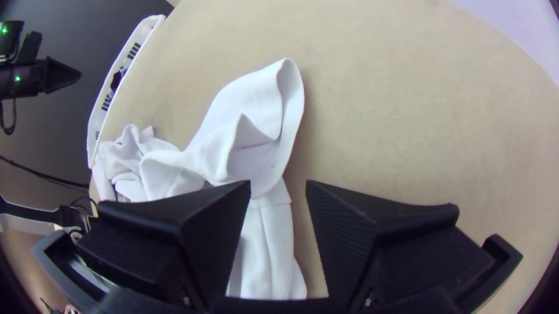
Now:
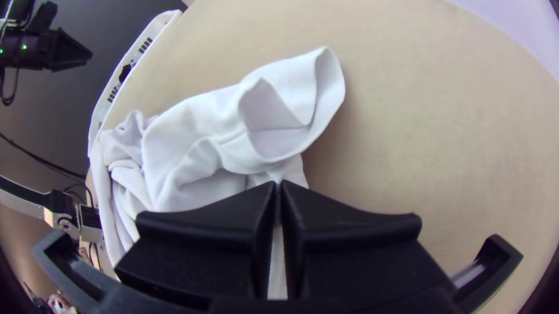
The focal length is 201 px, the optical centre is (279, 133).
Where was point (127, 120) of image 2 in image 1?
[123, 135]
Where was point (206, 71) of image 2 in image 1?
[192, 80]
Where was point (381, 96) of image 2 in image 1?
[354, 97]
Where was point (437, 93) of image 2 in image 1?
[410, 91]
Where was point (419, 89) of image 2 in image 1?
[392, 88]
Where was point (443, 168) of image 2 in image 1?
[415, 165]
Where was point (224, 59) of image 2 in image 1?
[207, 66]
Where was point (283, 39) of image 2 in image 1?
[261, 44]
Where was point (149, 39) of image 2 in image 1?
[137, 45]
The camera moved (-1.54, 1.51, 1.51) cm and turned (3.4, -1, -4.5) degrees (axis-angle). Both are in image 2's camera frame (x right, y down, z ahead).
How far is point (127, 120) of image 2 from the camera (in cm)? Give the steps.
Match in image 1: (123, 135)
Lens distortion: too large to triangulate
Estimated depth: about 20.7 cm
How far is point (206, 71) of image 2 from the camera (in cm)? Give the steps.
Match in image 1: (192, 80)
Lens distortion: too large to triangulate
Estimated depth: about 26.2 cm
